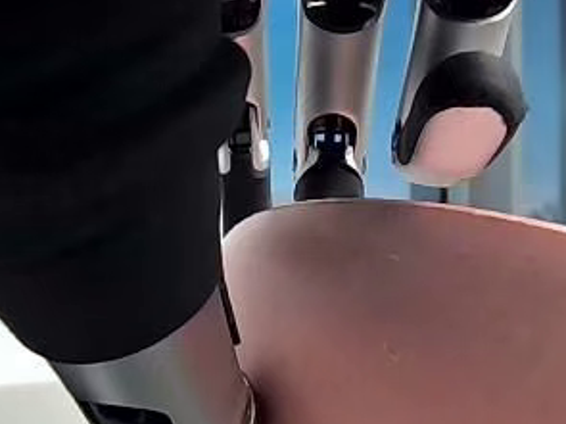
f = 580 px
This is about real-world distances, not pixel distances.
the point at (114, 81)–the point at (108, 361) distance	4 cm
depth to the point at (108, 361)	8 cm
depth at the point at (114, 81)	5 cm
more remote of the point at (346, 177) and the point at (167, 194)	the point at (346, 177)
